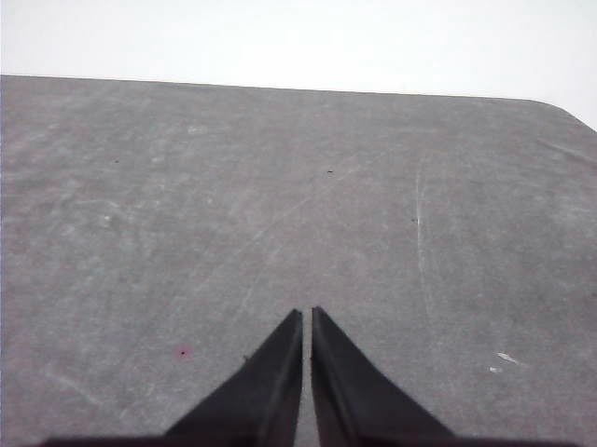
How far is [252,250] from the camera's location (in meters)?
0.329

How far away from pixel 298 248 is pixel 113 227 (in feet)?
0.503

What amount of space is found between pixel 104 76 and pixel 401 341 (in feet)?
2.152

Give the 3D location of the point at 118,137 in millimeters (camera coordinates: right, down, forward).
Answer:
(-219, -99, 494)

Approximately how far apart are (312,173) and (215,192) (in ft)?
0.341

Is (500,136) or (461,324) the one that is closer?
(461,324)

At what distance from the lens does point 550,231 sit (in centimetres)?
37.1

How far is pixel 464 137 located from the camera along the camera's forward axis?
54.5 cm

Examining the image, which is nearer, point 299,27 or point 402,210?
point 402,210

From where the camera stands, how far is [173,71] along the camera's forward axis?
681mm

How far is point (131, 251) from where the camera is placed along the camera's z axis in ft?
1.053

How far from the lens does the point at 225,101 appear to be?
619 millimetres

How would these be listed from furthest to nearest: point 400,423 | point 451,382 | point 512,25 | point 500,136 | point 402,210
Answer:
point 512,25, point 500,136, point 402,210, point 451,382, point 400,423

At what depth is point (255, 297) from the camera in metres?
0.287

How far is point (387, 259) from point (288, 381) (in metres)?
0.252

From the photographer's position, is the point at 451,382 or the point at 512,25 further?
the point at 512,25

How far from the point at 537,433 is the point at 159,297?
0.234 metres

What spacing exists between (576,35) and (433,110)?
0.243m

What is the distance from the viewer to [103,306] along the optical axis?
0.274 meters

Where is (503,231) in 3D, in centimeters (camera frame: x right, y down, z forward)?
(17.1, 0.8, 36.8)

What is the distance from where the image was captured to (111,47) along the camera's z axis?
0.663 metres

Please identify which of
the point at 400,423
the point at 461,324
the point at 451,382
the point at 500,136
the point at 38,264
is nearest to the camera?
the point at 400,423

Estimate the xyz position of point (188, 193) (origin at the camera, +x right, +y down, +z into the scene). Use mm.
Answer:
(-111, -27, 397)
